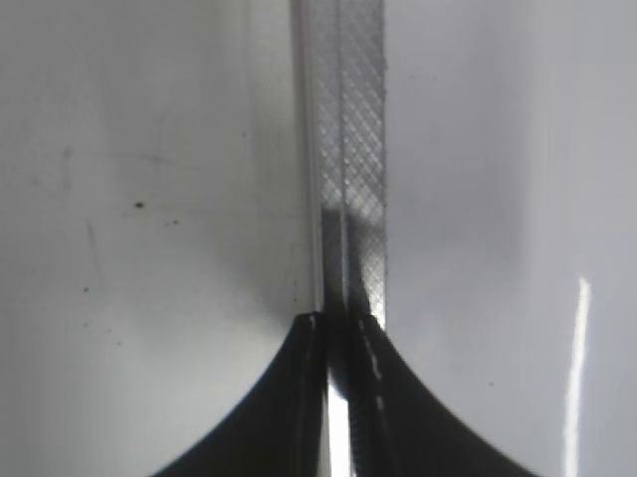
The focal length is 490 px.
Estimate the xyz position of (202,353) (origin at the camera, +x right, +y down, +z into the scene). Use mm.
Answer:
(-30, 34, 128)

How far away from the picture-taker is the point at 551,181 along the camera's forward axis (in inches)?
5.12

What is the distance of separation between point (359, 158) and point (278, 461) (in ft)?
0.240

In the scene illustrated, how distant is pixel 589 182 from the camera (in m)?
0.132

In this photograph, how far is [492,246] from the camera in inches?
5.19

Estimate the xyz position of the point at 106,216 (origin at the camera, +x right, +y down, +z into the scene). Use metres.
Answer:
(-0.050, -0.001, 0.117)

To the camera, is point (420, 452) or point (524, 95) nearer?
point (420, 452)

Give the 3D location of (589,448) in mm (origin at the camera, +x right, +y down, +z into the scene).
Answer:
(84, 70, 153)

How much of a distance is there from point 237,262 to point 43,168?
0.161 ft

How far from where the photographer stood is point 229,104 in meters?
0.114

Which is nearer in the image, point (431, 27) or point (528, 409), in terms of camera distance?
point (431, 27)

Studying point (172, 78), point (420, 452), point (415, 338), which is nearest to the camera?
point (420, 452)

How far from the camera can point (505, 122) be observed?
124 millimetres

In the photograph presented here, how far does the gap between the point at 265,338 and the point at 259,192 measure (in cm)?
3.9

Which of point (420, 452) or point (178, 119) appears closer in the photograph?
point (420, 452)

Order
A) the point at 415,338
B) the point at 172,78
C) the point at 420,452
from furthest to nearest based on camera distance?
1. the point at 415,338
2. the point at 172,78
3. the point at 420,452

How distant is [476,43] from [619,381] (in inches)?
4.30

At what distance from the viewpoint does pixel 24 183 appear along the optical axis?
0.112 metres

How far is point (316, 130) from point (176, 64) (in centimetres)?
3.5

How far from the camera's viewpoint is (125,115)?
0.112 meters

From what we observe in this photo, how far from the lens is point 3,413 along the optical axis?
125 millimetres

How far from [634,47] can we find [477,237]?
6.2 centimetres

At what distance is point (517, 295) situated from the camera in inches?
5.37
